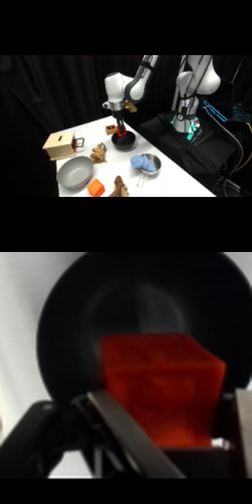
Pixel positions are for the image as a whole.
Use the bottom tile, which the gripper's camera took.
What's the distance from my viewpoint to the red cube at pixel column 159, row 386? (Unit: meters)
Somewhere near 0.125 meters.
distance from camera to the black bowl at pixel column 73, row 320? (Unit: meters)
It's roughly 0.235 meters from the lens.
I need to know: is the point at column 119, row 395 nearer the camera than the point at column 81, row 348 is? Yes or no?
Yes
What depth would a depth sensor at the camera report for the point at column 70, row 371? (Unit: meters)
The camera is 0.237 meters from the point at column 70, row 371.
